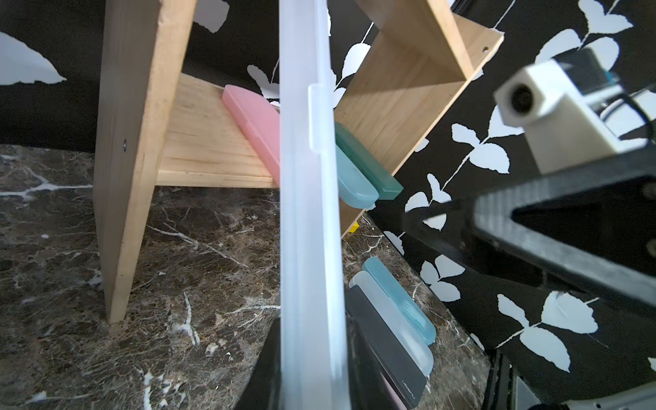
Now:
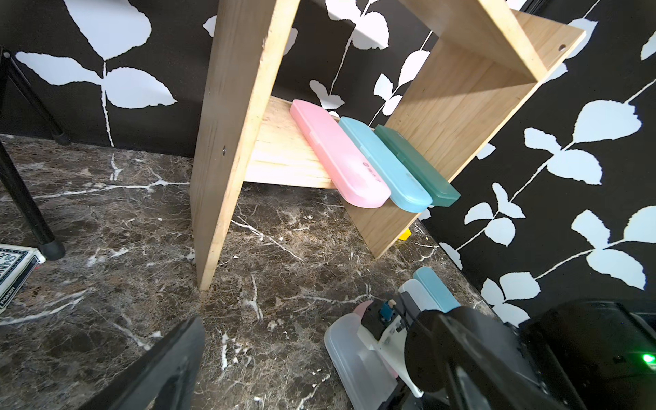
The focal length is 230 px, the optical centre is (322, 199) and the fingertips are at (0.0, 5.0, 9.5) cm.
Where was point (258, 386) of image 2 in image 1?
out of view
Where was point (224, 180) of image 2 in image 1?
[126, 183]
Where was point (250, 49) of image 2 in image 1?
[147, 7]
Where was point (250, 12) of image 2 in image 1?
out of view
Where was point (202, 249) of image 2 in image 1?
[109, 271]
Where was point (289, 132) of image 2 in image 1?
[220, 122]
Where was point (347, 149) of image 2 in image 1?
[290, 142]
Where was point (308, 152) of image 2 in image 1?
[244, 146]
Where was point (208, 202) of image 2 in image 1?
[112, 210]
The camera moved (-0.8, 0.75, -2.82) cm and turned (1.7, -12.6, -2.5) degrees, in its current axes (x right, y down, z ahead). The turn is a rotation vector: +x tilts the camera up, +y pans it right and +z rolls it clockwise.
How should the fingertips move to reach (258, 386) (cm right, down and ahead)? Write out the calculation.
Match in image 1: out of view, so can't triangulate
Depth ≈ 28.5 cm
Right of the camera ≈ -7.9 cm
Down from the camera ≈ 21.7 cm
Offset = (right, down, depth) - fingertips = (-7.9, 21.7, 28.5) - (0.0, 5.0, 9.5) = (-7.9, 16.7, 19.0) cm
If I closed now, would that point be between the fingertips? no
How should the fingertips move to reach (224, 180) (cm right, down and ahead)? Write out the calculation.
Match in image 1: (126, 183)
Lens distortion: small
With the camera's turn undone = (126, 183) rotated by (-1.7, 12.6, 2.5) degrees = (201, 185)
Parallax in x = 201 - 224 = -23 px
Pixels from centre = 201 - 322 = -121 px
Depth = (focal length * move right - pixels from centre * move ahead) / parallax = (230 * (-0.8) - (-121) * (-2.82)) / (-23) = (-184 - 341.22) / (-23) = -525.22 / (-23) = 22.8 cm
Right of the camera ≈ -9.7 cm
Down from the camera ≈ -1.7 cm
Offset = (right, down, depth) - fingertips = (-9.7, -1.7, 22.8) - (0.0, 5.0, 9.5) = (-9.7, -6.7, 13.3) cm
If I closed now, would that point be between the fingertips? no
